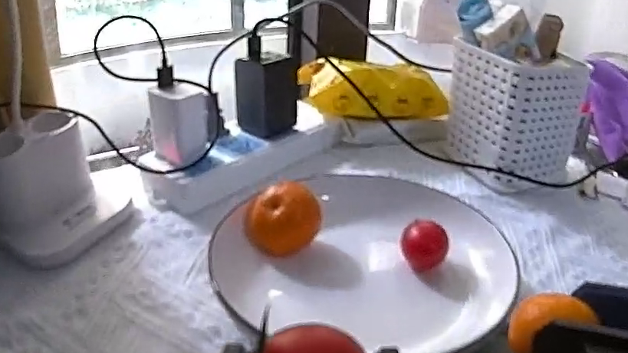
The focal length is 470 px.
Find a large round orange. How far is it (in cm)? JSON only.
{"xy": [282, 218], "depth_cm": 27.9}
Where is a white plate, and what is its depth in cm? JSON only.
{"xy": [355, 284], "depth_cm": 27.6}
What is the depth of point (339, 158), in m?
0.420
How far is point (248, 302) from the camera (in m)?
0.250
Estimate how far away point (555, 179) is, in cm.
39.2
